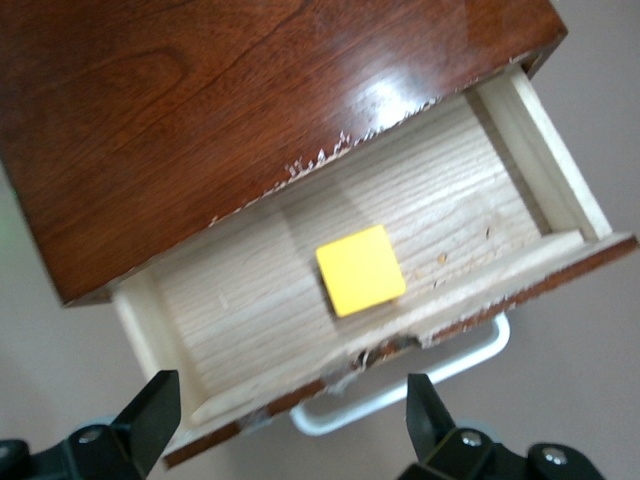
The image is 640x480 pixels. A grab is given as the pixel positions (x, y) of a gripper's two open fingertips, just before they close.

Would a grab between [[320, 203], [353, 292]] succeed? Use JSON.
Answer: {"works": false, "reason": "finger_hits_object"}

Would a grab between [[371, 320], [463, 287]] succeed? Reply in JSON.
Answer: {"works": false, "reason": "slips"}

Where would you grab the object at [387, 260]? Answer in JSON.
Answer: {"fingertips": [[315, 286], [405, 252]]}

